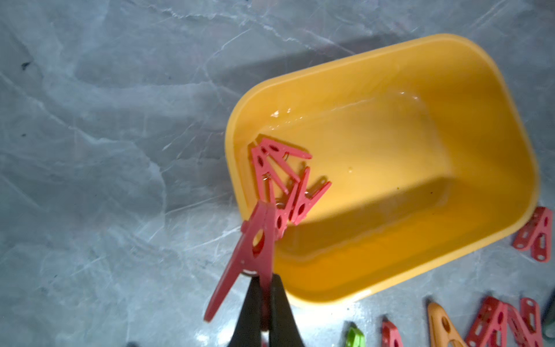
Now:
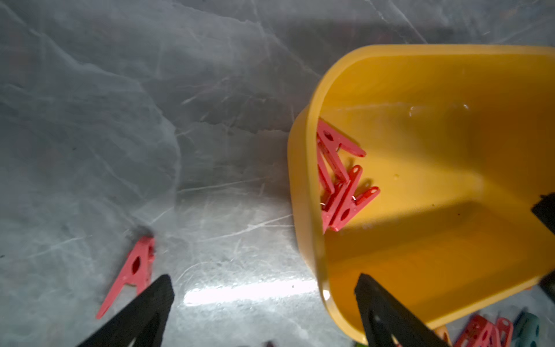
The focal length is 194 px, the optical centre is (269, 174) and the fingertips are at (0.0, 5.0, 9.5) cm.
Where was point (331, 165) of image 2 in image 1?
[285, 171]
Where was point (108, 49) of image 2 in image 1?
[113, 125]
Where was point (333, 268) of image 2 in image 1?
[301, 260]
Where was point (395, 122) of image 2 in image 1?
[340, 123]
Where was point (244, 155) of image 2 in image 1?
[212, 177]
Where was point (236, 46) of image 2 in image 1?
[196, 101]
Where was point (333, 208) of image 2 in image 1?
[289, 206]
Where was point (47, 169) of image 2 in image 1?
[80, 211]
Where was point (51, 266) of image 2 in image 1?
[85, 280]
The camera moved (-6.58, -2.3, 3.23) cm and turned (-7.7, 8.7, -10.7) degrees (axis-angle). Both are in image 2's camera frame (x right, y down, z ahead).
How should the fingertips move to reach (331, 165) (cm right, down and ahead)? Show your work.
Same point in image 1: (285, 171)
Lens distortion: small
Without the rotation = (285, 171) rotated by (7.7, -8.7, 10.7) degrees = (258, 145)
Parallax in x = 258 - 331 = -73 px
Pixels from centre = 258 - 269 = -11 px
Depth = (focal length * move right - pixels from centre * move ahead) / parallax = (194 * (-6.58) - (-11) * 3.23) / (-73) = (-1276.52 - (-35.53)) / (-73) = -1240.99 / (-73) = 17.0 cm
Right of the camera = (x - centre x) * depth / focal length = (331 - 269) * 17.0 / 194 = 5.4 cm
Down from the camera = (y - centre y) * depth / focal length = (165 - 174) * 17.0 / 194 = -0.8 cm
From the fingertips = (right, down, depth) - fingertips = (5.4, -0.8, 17.0) - (0.0, 5.0, 9.5) = (5.4, -5.8, 7.5) cm
Would the fingertips close on that exact spot? no
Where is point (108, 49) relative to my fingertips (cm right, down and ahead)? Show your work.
Same point in image 1: (113, 125)
Lens distortion: small
Without the rotation = (113, 125) rotated by (7.7, -8.7, 10.7) degrees = (63, 48)
Parallax in x = 63 - 108 = -45 px
Pixels from centre = 63 - 269 = -206 px
Depth = (focal length * move right - pixels from centre * move ahead) / parallax = (194 * (-6.58) - (-206) * 3.23) / (-45) = (-1276.52 - (-665.38)) / (-45) = -611.14 / (-45) = 13.6 cm
Right of the camera: about -11.2 cm
Down from the camera: about -8.2 cm
From the fingertips = (right, down, depth) - fingertips = (-11.2, -8.2, 13.6) - (0.0, 5.0, 9.5) = (-11.2, -13.2, 4.1) cm
Would the fingertips close on that exact spot? no
